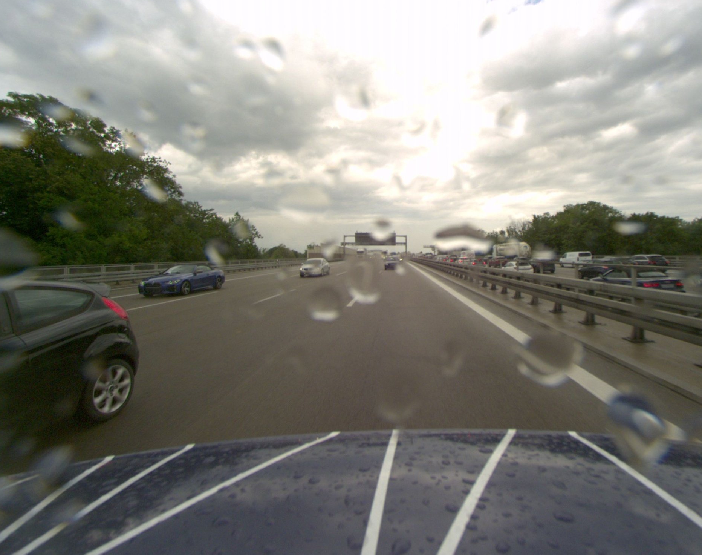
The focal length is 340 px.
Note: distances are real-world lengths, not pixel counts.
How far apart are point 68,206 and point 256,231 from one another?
2427cm

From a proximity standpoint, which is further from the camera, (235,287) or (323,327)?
(235,287)

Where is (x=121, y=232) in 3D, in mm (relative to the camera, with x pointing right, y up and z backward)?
(-20769, 4312, -34899)

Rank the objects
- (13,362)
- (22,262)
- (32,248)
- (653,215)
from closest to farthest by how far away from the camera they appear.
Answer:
(13,362)
(22,262)
(32,248)
(653,215)

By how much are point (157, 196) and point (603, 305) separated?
4365cm

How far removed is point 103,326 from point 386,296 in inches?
406

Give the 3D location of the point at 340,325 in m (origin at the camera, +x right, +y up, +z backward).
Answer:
(-0.18, -1.15, -8.42)

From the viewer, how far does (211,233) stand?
44515 millimetres

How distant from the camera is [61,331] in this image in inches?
152

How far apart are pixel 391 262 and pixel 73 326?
3209 cm

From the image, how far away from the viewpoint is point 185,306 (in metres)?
13.5

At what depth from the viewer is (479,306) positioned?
1010 cm

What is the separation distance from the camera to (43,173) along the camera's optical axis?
1208 inches

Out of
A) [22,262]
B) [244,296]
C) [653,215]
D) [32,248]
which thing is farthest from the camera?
[653,215]

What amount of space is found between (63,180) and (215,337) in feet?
102

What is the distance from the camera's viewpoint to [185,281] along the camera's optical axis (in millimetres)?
16521

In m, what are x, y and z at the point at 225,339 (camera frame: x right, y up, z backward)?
(-2.55, -1.28, -7.76)

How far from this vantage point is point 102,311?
3988mm

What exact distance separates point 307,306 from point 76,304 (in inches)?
331

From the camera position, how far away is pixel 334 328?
8183 mm

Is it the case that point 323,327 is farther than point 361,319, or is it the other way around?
point 361,319

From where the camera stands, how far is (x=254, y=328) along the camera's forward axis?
8696mm

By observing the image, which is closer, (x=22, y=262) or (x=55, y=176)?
(x=22, y=262)
